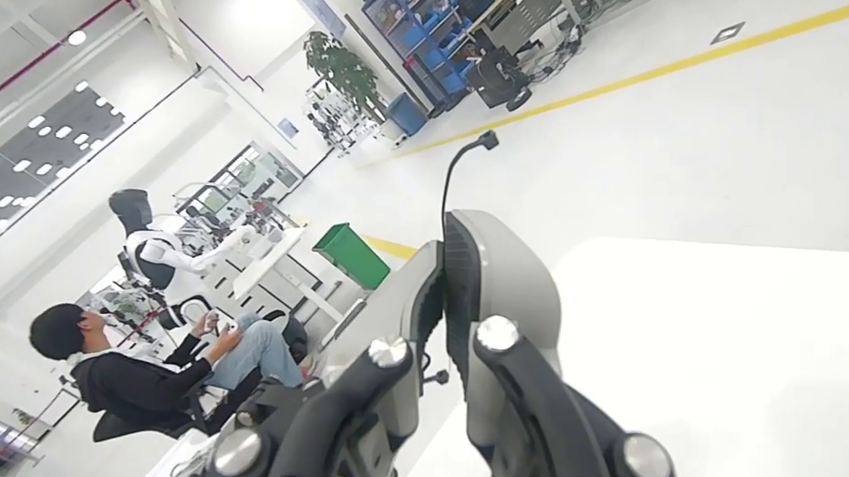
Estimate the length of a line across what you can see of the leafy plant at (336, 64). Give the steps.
Actual size ≈ 134.8 cm
Opposite edges: (306, 38), (382, 105)
Apparent size = sqrt((382 - 306)^2 + (105 - 38)^2) = 101 px
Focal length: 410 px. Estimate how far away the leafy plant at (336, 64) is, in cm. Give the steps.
Distance = focal length * actual size / apparent size = 410 * 134.8 / 101 = 547.2 cm
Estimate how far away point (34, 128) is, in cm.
514.5
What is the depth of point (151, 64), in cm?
579.3
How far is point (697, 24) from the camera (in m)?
2.281
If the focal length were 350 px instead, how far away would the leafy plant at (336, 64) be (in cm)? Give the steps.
Distance = focal length * actual size / apparent size = 350 * 134.8 / 101 = 467.1 cm
